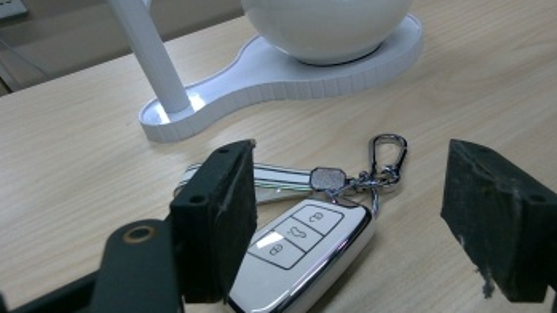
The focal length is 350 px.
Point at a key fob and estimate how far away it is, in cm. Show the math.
Location: (307, 246)
Edges: (263, 228), (327, 288)
Size in pixels = √((327 - 263)² + (288 - 228)²) = 88 px
Physical size ≈ 3.7 cm
Depth = focal length × physical size / size in pixels = 350 × 3.7 / 88 = 14.7 cm
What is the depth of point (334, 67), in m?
0.260
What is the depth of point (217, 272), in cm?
7.5
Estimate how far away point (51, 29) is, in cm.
114.1
